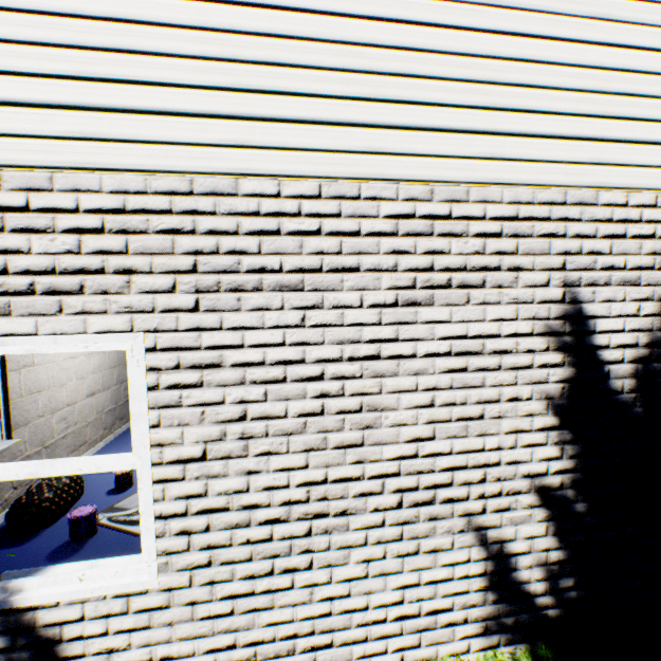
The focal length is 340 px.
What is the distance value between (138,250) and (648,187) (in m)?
3.62

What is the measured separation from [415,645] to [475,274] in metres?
2.69

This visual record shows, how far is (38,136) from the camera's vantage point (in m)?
1.92

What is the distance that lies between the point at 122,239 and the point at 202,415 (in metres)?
1.15

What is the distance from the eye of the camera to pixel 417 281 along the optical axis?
229 cm

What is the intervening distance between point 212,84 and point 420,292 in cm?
182

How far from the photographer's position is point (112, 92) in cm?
197

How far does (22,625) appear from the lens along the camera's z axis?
202 cm

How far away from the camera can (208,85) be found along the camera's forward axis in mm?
2043

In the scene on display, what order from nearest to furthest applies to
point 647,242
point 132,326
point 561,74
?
point 132,326
point 561,74
point 647,242

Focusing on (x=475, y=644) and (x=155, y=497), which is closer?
(x=155, y=497)

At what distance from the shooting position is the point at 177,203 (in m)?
2.04

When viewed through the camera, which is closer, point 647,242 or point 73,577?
point 73,577

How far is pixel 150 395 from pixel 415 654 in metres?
2.61

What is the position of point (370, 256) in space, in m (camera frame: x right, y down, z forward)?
(0.27, -0.49, 2.24)

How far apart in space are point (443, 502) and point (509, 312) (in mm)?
1437

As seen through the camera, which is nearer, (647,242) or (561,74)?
(561,74)

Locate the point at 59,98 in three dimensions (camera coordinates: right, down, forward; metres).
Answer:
(-1.53, -1.31, 1.93)

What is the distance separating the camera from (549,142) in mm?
2398

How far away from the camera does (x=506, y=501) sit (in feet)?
8.12

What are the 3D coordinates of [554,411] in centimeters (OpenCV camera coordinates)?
(167, 61, 250)

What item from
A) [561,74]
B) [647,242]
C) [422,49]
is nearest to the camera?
[422,49]

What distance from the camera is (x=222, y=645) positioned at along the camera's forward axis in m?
2.21
